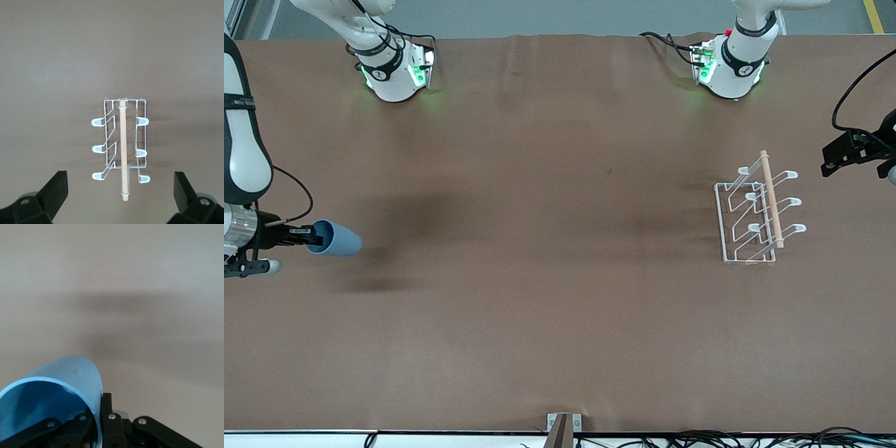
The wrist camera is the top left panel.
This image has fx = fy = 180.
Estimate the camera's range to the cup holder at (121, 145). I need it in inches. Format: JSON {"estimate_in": 16.7}
